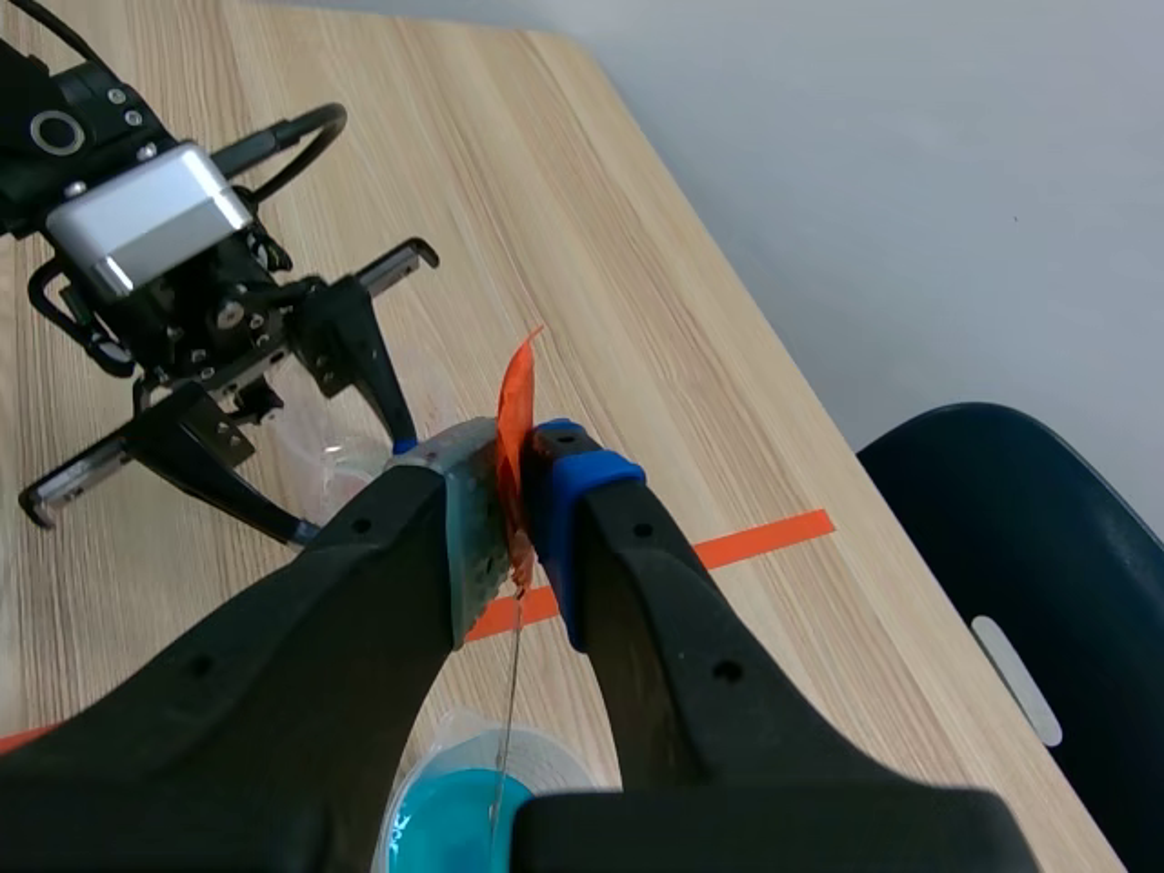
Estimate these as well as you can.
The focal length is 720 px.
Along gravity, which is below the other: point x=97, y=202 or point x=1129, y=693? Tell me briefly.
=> Point x=1129, y=693 is lower.
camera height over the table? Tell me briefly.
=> It's 405 millimeters up.
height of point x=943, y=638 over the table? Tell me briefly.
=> It's 0 millimeters up.
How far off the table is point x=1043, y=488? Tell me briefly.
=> It's 52 millimeters up.
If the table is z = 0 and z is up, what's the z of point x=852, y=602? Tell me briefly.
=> Its height is 0 millimeters.
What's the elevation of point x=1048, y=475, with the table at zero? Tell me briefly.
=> It's 60 millimeters up.
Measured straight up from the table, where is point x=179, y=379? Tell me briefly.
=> Its height is 177 millimeters.
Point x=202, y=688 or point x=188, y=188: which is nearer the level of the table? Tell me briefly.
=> Point x=188, y=188 is lower.
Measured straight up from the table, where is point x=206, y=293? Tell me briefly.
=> It's 203 millimeters up.
